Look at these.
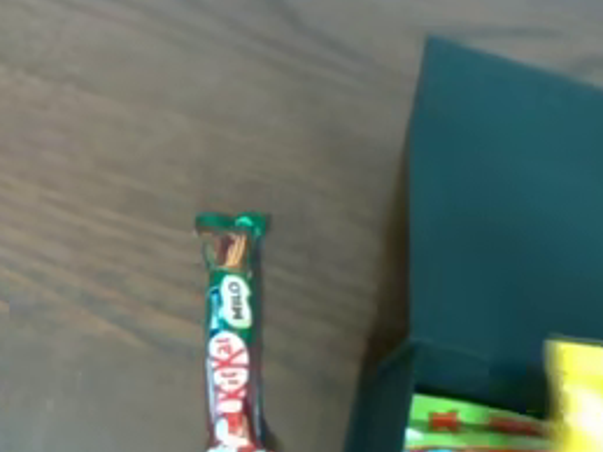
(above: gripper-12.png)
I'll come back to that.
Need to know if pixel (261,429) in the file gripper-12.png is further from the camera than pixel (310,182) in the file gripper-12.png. no
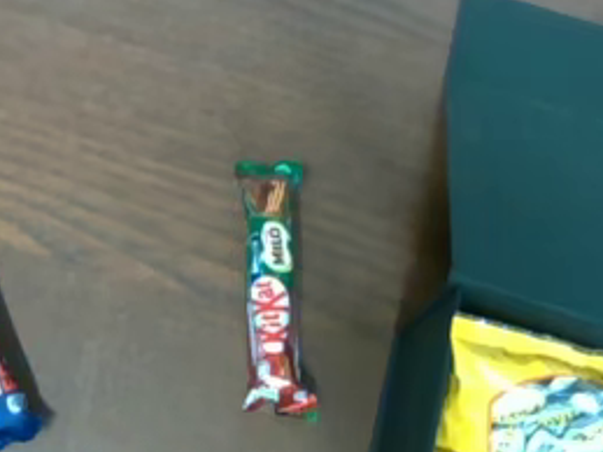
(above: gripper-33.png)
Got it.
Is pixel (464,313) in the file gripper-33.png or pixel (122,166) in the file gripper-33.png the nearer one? pixel (464,313) in the file gripper-33.png
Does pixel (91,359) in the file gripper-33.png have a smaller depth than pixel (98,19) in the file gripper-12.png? yes
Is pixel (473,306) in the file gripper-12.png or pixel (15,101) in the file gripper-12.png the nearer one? pixel (473,306) in the file gripper-12.png
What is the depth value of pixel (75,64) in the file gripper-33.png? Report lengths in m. 0.432
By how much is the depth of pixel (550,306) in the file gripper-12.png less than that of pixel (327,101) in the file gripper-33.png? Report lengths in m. 0.079
